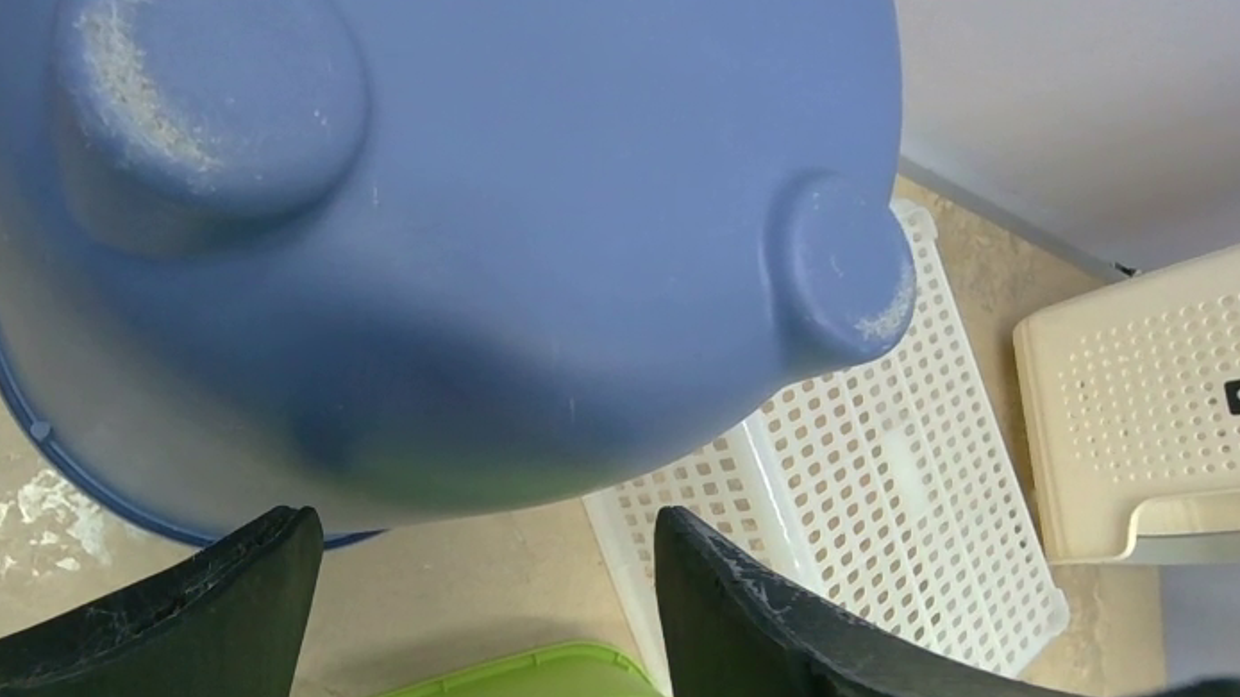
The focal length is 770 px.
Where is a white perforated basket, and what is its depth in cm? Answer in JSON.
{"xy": [856, 485], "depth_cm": 38.7}
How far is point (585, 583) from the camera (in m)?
0.421
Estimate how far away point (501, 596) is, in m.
0.395
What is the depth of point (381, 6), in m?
0.108
